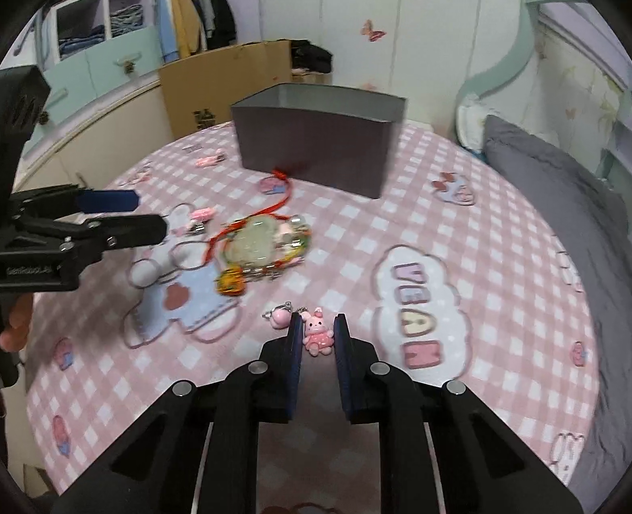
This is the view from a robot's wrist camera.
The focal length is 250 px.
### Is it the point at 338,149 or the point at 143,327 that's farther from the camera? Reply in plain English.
Of the point at 338,149 and the point at 143,327, the more remote from the camera is the point at 338,149.

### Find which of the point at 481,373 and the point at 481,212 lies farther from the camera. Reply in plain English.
Of the point at 481,373 and the point at 481,212, the one with the larger depth is the point at 481,212.

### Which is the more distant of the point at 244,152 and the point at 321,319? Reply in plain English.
Comparing the point at 244,152 with the point at 321,319, the object at greater depth is the point at 244,152.

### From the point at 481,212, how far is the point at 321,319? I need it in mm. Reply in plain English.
The vector from the point at 481,212 to the point at 321,319 has a length of 178 mm.

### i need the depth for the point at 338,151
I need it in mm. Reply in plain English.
The distance from the camera to the point at 338,151 is 178 mm.

